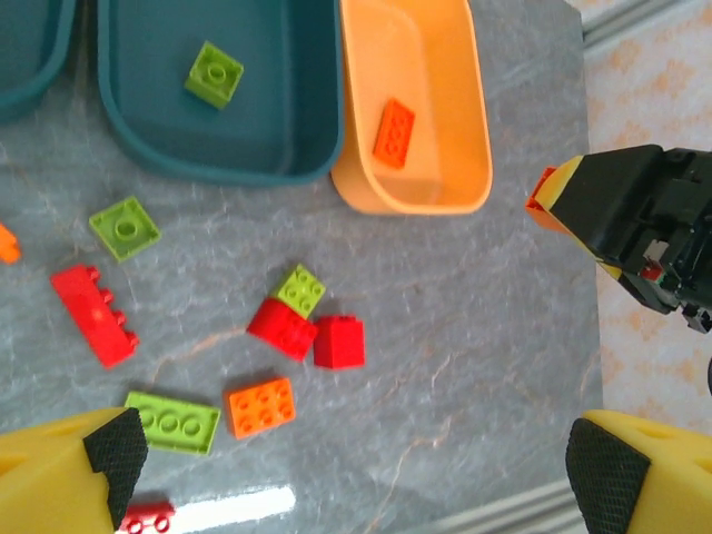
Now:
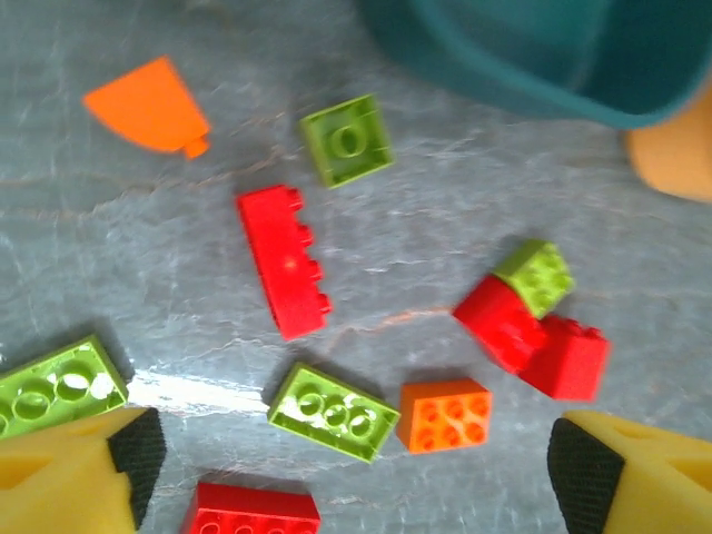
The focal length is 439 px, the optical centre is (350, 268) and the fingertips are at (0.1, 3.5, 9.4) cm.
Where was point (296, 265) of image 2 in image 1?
[102, 315]
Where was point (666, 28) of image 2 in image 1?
[318, 125]
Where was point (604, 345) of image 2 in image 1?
[361, 325]
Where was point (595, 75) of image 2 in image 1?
[296, 157]
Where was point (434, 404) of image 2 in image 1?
[244, 395]
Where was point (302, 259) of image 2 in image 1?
[107, 311]
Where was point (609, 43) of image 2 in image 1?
[298, 138]
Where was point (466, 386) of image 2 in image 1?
[271, 380]
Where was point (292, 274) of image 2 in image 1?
[100, 322]
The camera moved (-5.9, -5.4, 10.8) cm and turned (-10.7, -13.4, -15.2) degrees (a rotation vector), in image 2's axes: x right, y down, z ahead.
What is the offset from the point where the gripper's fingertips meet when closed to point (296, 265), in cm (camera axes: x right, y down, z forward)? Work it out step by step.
Match in image 1: (102, 315)
Lens distortion: small
Without the rotation = (102, 315) rotated by (10.7, 13.4, 15.2) degrees = (228, 185)
Disparity in y = 185 − 265 = -80 px
Pixels from centre = 185 − 268 = -83 px
Depth = (focal length × move down − pixels from centre × move ahead) ÷ disparity = (439 × (-5.4) − (-83) × 10.8) ÷ (-80) = (-2370.6 − (-896.4)) ÷ (-80) = -1474.2 ÷ (-80) = 18.4 cm
Right of the camera = (x − centre x) × depth ÷ focal length = (296 − 350) × 18.4 ÷ 439 = -2.3 cm
Down from the camera = (y − centre y) × depth ÷ focal length = (265 − 268) × 18.4 ÷ 439 = -0.1 cm
From the fingertips = (right, down, depth) − fingertips = (-2.3, -0.1, 18.4) − (0.1, 3.5, 9.4) = (-2.4, -3.6, 9.0) cm
Is that point where the fingertips would close? no
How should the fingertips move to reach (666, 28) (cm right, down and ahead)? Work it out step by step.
Match in image 1: (318, 125)
Lens distortion: small
Without the rotation = (318, 125) rotated by (10.7, 13.4, 15.2) degrees = (477, 34)
Disparity in x = 477 − 666 = -189 px
Pixels from centre = 477 − 350 = 127 px
Depth = (focal length × move right − pixels from centre × move ahead) ÷ disparity = (439 × (-5.9) − 127 × 10.8) ÷ (-189) = (-2590.1 − 1371.6) ÷ (-189) = -3961.7 ÷ (-189) = 21.0 cm
Right of the camera ≈ 15.3 cm
Down from the camera ≈ -11.6 cm
From the fingertips = (right, down, depth) − fingertips = (15.3, -11.6, 21.0) − (0.1, 3.5, 9.4) = (15.2, -15.1, 11.6) cm
Is that point where the fingertips would close? no
